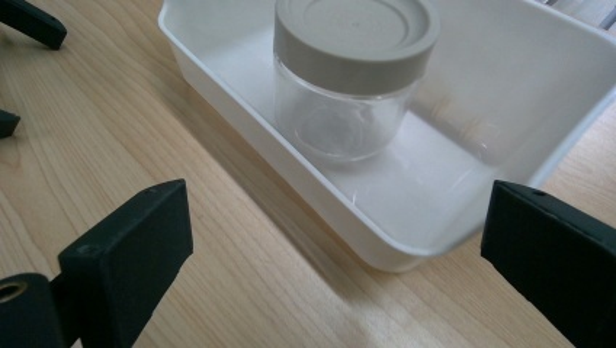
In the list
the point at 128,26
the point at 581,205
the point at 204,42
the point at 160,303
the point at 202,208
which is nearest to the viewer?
the point at 160,303

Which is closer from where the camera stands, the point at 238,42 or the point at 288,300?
the point at 288,300

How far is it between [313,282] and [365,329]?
0.03 metres

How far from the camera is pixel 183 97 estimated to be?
0.23 metres

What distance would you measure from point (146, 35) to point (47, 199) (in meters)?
0.17

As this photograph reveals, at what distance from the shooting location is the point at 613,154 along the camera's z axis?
0.768ft

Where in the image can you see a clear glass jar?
(349,87)

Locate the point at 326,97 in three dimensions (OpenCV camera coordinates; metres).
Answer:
(0.009, -0.036, 0.148)

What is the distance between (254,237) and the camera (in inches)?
7.03

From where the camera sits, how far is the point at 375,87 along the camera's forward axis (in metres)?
0.14

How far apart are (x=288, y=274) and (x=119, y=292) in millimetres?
114

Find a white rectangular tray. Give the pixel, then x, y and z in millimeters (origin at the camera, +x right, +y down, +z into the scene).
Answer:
(260, 134), at (-25, -21, 170)

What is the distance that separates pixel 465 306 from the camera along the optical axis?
16.5 cm

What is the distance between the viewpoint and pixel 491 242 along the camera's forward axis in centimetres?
9.0

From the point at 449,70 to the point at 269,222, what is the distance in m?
0.16

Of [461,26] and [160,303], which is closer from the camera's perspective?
[160,303]

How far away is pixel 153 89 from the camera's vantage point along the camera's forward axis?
23.8 cm

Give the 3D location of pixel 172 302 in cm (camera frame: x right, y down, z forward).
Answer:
(-6.7, 6.4, 15.6)

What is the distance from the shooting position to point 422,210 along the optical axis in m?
0.19
